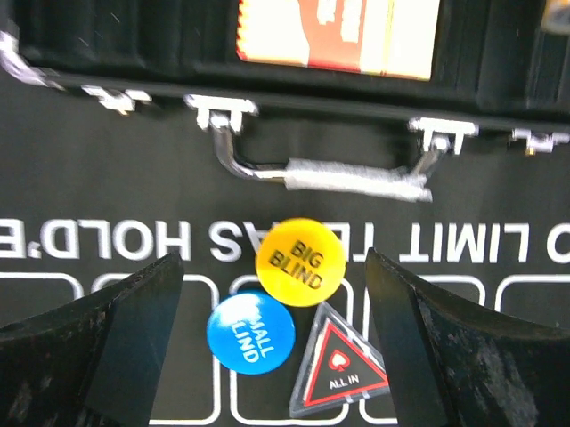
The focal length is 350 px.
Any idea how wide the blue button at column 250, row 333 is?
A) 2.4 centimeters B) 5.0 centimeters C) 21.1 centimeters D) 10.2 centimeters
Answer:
B
